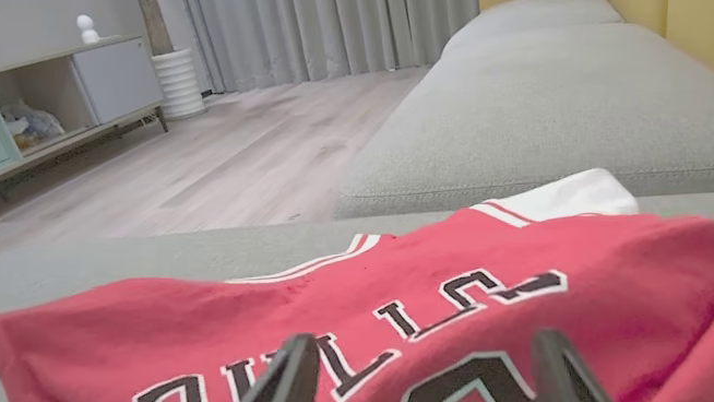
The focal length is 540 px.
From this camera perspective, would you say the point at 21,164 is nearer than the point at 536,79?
No

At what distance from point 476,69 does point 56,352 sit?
953 millimetres

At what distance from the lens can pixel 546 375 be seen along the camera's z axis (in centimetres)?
9.1

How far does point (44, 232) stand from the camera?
1984 mm

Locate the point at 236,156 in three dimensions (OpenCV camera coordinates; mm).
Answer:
(-511, -178, 2454)

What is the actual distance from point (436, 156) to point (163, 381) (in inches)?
19.90

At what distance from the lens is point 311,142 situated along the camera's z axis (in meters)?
2.429

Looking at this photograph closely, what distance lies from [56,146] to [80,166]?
0.313m

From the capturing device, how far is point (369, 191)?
0.652 metres

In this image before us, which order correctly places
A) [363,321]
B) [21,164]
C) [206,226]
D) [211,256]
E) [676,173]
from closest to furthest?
[363,321], [211,256], [676,173], [206,226], [21,164]

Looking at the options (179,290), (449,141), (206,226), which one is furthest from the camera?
(206,226)

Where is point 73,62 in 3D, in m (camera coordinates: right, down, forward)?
(-1.272, -0.606, 2.721)

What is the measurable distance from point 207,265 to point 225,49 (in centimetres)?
404.7

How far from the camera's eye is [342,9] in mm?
3896

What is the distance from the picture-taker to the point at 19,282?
19.10 inches

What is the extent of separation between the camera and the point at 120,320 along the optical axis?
0.231 meters

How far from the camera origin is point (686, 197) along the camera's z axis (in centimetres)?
38.1

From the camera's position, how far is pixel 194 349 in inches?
8.99

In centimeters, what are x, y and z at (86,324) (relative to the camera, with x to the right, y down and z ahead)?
(-11.0, 5.1, 22.7)

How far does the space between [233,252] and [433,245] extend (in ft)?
0.710

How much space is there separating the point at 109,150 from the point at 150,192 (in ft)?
3.587

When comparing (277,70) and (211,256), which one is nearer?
(211,256)
